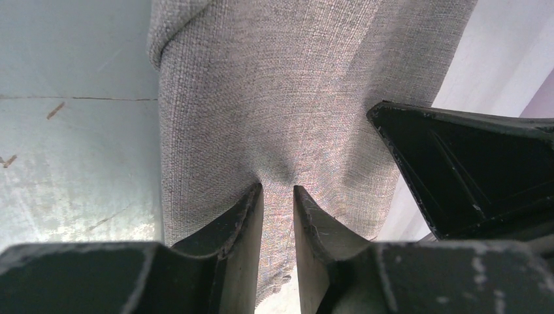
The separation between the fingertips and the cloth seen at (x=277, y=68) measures 0.065 meters.
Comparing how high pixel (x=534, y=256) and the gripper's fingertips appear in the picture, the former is lower.
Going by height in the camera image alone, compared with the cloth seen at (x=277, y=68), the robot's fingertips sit lower.
